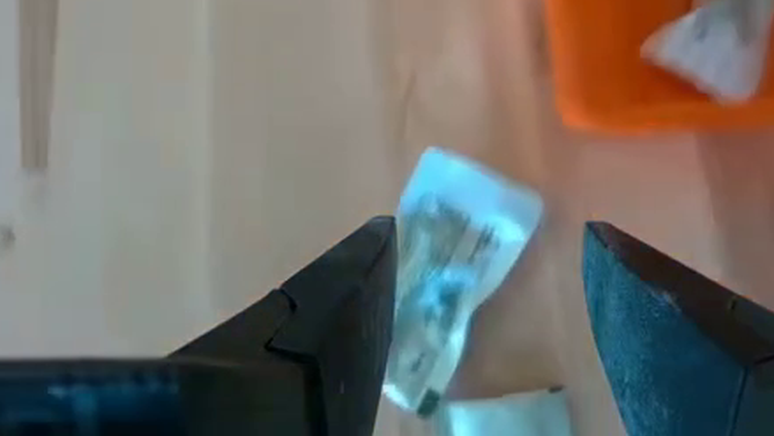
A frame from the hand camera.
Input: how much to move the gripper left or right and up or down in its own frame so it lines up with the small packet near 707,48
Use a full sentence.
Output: To line the gripper up with the small packet near 707,48 in its own frame, it should move 2.3 inches right and 1.2 inches up.
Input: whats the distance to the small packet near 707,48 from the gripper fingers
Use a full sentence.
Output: Measured at the fingertips, my distance to the small packet near 707,48 is 3.3 inches.
